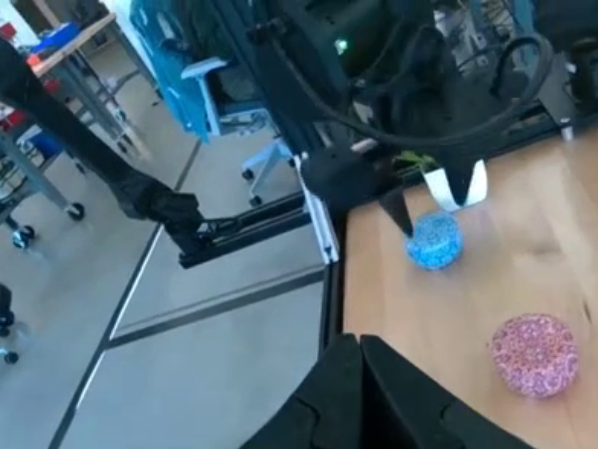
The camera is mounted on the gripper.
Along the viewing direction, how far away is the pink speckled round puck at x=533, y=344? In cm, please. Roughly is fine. 38
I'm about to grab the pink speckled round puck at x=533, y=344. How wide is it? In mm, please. 59
